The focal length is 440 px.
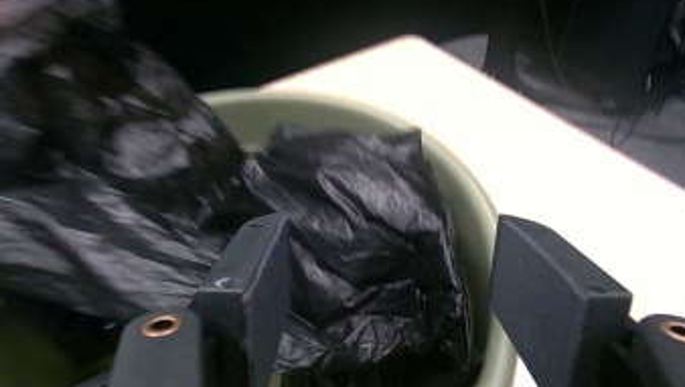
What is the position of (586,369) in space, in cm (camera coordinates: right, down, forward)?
(4.0, 2.9, 7.0)

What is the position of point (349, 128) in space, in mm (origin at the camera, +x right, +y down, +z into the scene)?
(4, -32, 218)

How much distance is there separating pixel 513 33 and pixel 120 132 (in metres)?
1.60

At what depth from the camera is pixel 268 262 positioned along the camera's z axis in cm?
8.1

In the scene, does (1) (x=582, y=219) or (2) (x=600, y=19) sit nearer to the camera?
(1) (x=582, y=219)

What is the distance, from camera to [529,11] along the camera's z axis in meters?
1.51

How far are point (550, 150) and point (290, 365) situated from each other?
17.29 inches

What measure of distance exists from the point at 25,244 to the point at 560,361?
0.567 feet

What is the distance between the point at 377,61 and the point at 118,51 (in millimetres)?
492

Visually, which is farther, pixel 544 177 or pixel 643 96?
pixel 643 96

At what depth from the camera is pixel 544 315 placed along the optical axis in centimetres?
7.9

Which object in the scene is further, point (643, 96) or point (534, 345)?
point (643, 96)

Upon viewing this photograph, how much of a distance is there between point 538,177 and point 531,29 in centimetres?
130.0

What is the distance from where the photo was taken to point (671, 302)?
339mm

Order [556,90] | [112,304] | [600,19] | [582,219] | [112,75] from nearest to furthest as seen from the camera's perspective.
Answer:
[112,304]
[112,75]
[582,219]
[600,19]
[556,90]

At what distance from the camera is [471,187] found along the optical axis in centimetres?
17.5

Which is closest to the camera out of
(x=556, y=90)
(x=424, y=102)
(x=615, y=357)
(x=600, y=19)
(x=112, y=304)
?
(x=615, y=357)

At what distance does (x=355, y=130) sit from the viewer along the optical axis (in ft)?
0.71

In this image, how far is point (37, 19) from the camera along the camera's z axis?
6.91 inches

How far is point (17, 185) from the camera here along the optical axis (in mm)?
169

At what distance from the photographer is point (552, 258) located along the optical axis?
78 mm

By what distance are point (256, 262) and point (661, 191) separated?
479 millimetres

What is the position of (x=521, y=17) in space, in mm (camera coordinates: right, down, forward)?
(610, -598, 1509)
